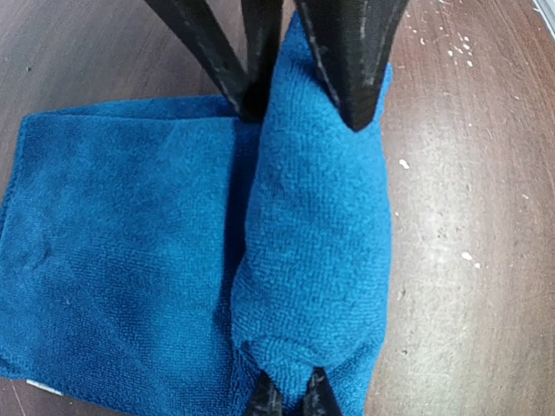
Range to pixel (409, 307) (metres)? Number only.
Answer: 0.114
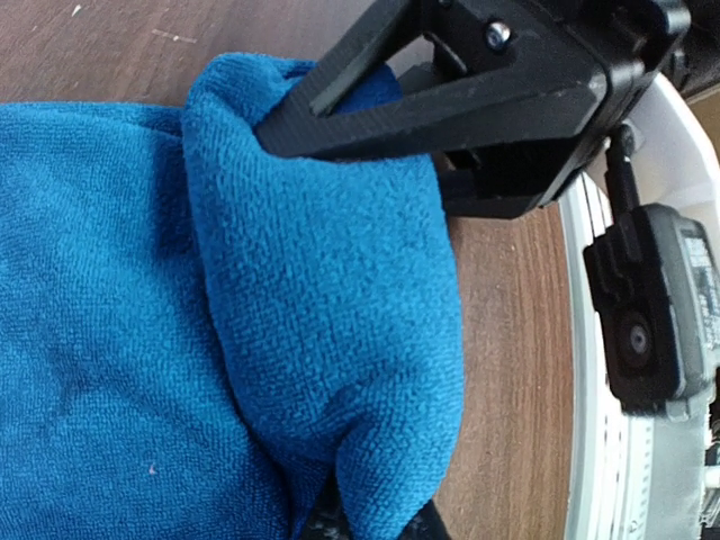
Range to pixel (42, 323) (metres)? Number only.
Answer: 0.069
